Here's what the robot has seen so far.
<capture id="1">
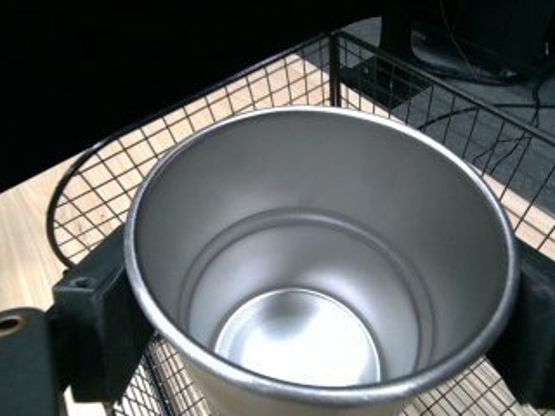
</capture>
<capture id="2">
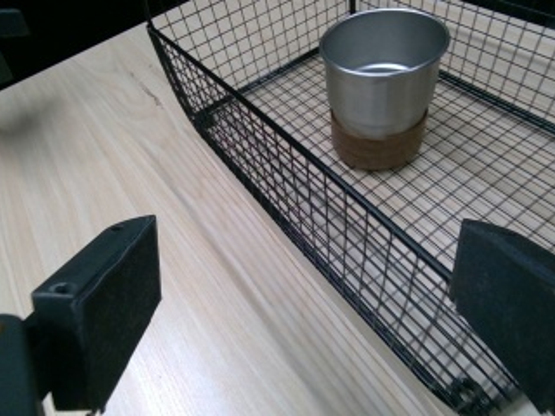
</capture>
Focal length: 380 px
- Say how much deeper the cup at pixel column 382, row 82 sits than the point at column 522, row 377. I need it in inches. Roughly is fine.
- 6 in
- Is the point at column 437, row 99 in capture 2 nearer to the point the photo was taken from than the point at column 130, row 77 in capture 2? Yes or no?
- yes
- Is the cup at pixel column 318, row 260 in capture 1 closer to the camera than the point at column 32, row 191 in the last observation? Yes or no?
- yes
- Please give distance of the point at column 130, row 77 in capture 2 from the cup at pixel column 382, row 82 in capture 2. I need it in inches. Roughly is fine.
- 13 in
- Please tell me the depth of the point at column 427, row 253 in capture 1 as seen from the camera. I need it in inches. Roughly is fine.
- 4 in
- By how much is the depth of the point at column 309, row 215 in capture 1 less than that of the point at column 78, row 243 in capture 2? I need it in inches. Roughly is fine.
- 7 in
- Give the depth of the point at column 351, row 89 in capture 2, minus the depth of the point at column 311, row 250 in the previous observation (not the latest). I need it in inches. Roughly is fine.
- 4 in
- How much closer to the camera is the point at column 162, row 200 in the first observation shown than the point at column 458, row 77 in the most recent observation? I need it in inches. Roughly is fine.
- 10 in
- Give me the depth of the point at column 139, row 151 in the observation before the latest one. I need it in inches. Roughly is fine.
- 17 in
